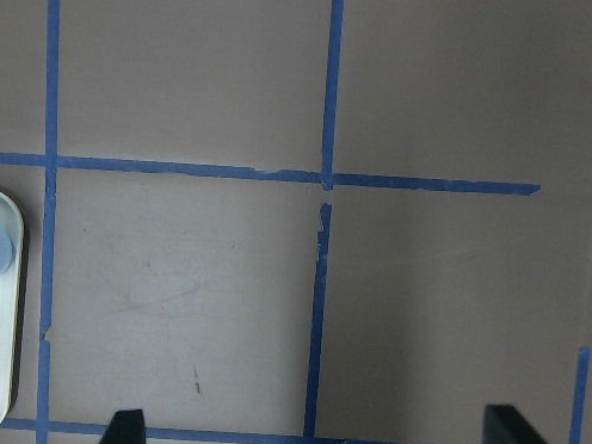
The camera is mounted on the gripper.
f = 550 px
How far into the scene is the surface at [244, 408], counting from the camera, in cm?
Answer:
~49.7 centimeters
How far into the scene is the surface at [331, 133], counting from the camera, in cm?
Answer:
~47.6 centimeters
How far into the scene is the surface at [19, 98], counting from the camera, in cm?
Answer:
~46.1 centimeters
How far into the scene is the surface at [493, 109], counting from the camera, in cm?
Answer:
~48.1 centimeters
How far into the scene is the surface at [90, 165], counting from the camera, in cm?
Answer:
~47.0 centimeters
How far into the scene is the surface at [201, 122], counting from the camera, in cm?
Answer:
~47.0 centimeters
